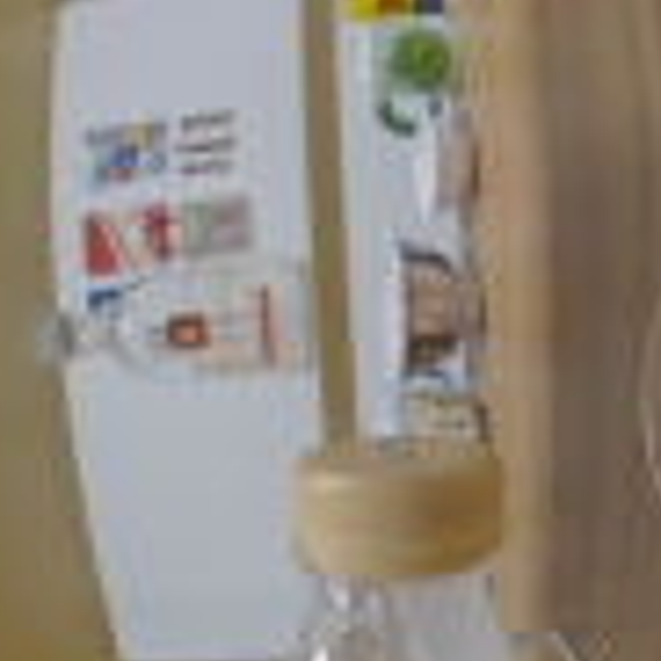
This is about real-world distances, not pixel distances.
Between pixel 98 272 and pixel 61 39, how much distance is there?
35.68 inches

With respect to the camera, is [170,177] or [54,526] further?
[170,177]

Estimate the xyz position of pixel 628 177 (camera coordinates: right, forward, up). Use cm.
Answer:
(14.8, 29.5, 8.5)

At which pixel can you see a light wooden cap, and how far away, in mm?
(395, 519), 80 mm

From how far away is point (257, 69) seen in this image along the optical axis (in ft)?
6.529

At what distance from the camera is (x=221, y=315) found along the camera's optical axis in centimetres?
19.7

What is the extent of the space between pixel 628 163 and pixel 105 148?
2011mm

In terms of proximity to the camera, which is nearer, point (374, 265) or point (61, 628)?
point (61, 628)

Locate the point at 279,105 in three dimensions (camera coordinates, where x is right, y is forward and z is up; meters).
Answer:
(-0.175, 1.998, 0.750)

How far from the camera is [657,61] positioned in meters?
0.250

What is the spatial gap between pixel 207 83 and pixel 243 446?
1230mm

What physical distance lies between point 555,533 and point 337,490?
0.388 meters

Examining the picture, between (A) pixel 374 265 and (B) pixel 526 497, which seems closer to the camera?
(B) pixel 526 497

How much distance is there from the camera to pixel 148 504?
2.085 meters

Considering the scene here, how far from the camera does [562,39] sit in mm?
356

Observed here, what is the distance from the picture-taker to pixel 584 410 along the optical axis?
1.196ft

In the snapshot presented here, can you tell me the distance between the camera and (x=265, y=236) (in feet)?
6.650

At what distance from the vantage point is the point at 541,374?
44.2 centimetres
